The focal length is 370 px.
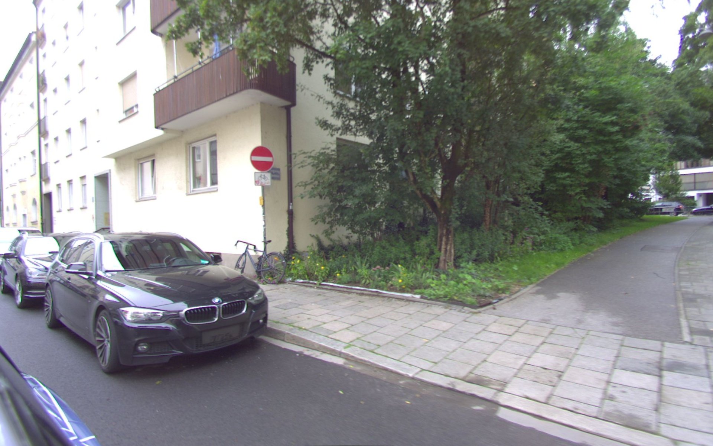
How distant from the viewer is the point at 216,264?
5578 mm

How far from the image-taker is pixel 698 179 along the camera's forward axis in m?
48.7

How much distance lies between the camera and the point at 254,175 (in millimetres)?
9038

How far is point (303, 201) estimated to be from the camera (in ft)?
32.3

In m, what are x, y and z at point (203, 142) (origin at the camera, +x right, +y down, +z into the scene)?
(-4.34, -2.25, 10.92)

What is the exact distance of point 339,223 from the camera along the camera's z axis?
11.0 m

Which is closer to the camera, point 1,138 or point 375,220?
point 375,220

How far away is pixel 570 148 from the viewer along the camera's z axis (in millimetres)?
12171

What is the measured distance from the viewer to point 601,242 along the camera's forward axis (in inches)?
519

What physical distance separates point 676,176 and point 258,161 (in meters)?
57.8

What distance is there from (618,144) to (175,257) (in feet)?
43.6

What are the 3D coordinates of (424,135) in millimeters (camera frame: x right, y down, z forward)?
(1295, -1475, 6523)

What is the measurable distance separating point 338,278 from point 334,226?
2.88m

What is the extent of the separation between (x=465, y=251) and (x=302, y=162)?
15.3 ft

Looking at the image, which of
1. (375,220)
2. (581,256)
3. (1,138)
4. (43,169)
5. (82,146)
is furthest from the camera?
(1,138)

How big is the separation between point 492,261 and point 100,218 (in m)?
17.1

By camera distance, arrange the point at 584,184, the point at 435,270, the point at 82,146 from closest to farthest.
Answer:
1. the point at 435,270
2. the point at 584,184
3. the point at 82,146

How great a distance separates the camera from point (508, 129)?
25.3 ft

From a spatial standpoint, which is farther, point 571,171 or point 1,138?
point 1,138

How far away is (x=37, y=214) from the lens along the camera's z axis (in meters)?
25.2

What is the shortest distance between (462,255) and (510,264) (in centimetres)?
159

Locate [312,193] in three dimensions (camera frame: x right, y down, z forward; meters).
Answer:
(-1.04, -0.74, 10.12)

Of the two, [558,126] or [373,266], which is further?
[558,126]
